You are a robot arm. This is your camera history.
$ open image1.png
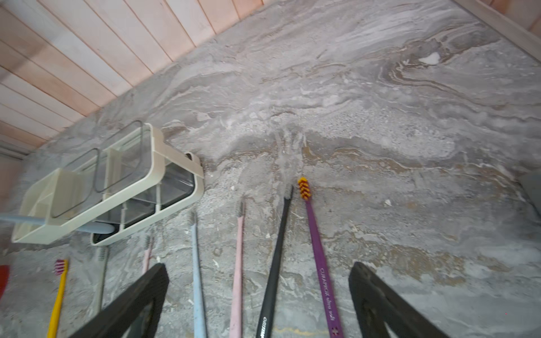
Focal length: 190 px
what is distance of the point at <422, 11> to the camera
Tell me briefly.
That's 28.6 centimeters.

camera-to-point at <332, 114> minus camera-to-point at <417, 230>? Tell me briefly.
It's 8.3 centimeters farther away.

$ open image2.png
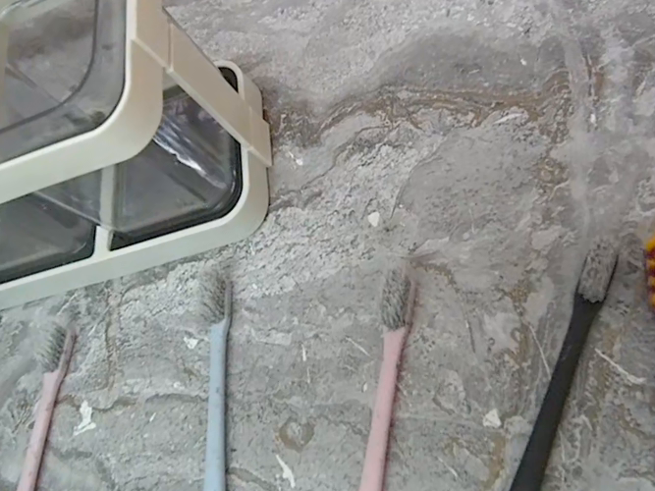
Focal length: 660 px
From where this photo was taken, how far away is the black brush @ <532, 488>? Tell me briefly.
Looks like 22.3 centimeters.

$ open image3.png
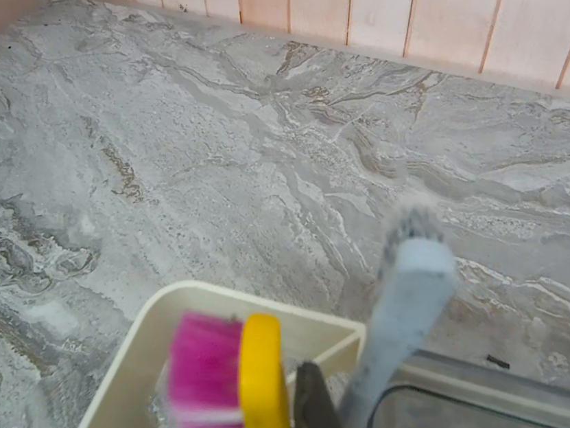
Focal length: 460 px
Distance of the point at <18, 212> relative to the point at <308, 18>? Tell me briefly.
They're about 34.2 centimeters apart.

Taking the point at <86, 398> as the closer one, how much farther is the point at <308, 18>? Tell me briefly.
About 23.4 centimeters further away.

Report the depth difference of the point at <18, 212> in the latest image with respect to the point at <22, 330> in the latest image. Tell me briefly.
Looks like 5.8 centimeters.

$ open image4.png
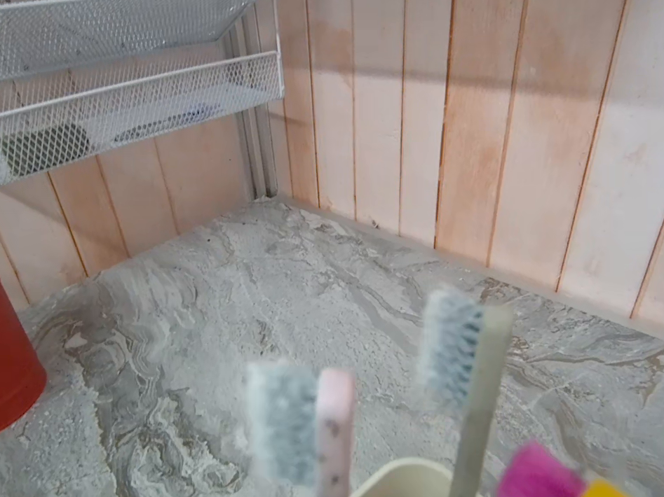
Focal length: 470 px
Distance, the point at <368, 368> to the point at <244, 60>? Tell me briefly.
approx 34.3 centimeters

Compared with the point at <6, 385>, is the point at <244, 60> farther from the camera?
Yes.

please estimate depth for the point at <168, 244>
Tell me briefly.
Its depth is about 57.3 centimeters.

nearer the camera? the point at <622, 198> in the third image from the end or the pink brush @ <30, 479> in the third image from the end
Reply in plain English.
Should be the point at <622, 198> in the third image from the end.

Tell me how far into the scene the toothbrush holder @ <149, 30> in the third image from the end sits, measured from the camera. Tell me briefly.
22.9 centimeters or so.

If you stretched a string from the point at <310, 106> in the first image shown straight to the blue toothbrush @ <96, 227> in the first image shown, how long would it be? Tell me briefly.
Best guess: 38.9 centimeters.

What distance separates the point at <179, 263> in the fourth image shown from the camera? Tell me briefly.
Looks like 52.9 centimeters.

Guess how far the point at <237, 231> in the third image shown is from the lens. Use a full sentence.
The point at <237, 231> in the third image shown sits about 32.8 centimeters away.

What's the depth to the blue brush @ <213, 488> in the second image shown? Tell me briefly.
Depth: 26.6 centimeters.

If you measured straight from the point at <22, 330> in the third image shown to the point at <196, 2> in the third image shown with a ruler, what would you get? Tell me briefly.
41.8 centimeters

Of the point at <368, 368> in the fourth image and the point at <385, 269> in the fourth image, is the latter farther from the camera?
Yes.

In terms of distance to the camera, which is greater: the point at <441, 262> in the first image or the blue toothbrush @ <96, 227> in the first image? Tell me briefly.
The blue toothbrush @ <96, 227> in the first image is further.

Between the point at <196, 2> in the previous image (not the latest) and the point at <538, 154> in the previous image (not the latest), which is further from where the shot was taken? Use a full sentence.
It's the point at <196, 2> in the previous image (not the latest).

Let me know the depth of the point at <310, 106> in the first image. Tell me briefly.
It's 29.7 centimeters away.

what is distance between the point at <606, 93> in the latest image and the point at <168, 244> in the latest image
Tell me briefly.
Just about 47.1 centimeters.

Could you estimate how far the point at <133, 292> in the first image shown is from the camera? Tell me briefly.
Maybe 7.4 centimeters.

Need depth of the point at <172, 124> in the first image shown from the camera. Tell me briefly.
Close to 40.9 centimeters.

